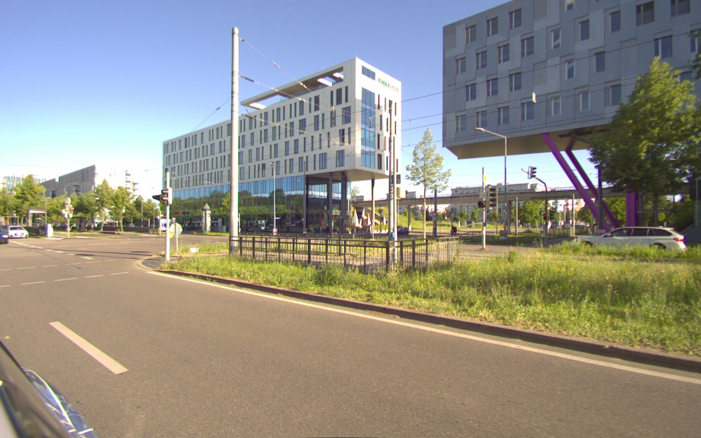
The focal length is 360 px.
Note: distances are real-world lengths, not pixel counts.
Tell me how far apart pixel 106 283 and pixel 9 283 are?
2916 millimetres

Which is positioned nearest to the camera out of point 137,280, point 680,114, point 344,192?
point 137,280

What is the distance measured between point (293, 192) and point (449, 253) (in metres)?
59.8

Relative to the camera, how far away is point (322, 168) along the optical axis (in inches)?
2552

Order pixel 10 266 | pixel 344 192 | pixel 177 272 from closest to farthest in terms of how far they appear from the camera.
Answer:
pixel 177 272 → pixel 10 266 → pixel 344 192

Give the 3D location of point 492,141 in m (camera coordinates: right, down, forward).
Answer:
(18.47, -9.32, 45.73)

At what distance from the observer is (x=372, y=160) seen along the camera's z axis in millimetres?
64093

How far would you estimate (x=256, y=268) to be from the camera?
386 inches

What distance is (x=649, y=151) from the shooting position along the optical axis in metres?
26.5

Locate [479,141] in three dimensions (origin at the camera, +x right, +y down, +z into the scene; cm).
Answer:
(1708, -947, 4637)

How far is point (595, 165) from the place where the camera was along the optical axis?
1112 inches

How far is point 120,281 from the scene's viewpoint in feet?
31.0

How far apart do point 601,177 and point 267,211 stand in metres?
57.8

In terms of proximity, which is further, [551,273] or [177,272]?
[177,272]

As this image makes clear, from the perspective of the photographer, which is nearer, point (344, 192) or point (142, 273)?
point (142, 273)

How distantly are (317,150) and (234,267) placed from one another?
56.9 meters

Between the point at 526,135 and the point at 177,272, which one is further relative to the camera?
the point at 526,135

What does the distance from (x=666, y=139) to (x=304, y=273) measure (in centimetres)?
3061

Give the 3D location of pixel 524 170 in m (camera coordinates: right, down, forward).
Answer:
(12.78, -3.25, 25.91)

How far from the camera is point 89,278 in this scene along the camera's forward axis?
403 inches

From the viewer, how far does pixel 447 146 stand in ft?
161

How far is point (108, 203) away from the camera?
65.7 meters

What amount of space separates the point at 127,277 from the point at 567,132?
45258mm
